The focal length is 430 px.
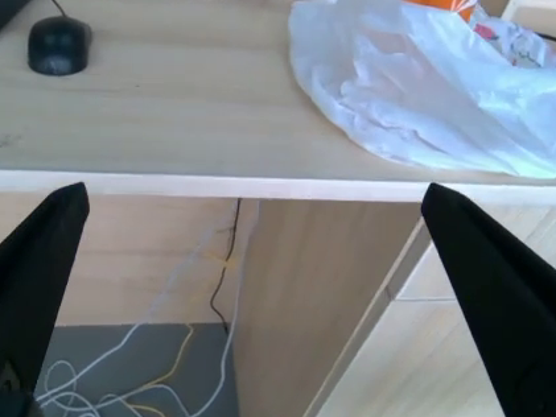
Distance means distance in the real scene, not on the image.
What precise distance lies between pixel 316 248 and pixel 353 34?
1.103 ft

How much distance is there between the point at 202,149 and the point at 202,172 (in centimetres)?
2.8

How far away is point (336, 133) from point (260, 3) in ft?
1.088

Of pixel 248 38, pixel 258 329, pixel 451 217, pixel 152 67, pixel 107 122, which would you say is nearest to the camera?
pixel 451 217

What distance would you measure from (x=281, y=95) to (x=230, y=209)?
0.596 metres

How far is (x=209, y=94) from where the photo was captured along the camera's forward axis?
0.372 meters

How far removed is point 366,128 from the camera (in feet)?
1.147

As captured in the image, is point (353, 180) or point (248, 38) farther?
point (248, 38)

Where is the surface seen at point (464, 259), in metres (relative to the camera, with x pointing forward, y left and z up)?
(0.120, -0.048, -0.013)

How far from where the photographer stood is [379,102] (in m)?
0.342

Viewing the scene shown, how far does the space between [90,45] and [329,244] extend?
14.60 inches

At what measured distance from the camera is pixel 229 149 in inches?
12.27

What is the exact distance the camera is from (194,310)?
120.2cm

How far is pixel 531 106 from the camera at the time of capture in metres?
0.286

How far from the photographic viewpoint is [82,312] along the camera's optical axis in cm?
111.4

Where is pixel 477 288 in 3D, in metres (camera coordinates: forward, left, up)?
(0.113, -0.048, -0.020)

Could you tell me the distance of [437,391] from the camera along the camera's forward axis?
621 mm

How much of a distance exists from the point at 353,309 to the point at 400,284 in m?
0.105

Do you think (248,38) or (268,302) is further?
(268,302)

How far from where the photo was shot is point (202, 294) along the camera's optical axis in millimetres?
1158

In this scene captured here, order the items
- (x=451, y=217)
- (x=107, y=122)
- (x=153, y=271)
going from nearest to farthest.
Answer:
(x=451, y=217)
(x=107, y=122)
(x=153, y=271)

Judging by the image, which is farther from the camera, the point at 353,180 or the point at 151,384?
the point at 151,384

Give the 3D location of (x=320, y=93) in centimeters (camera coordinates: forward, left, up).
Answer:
(38.0, -3.6, 9.8)
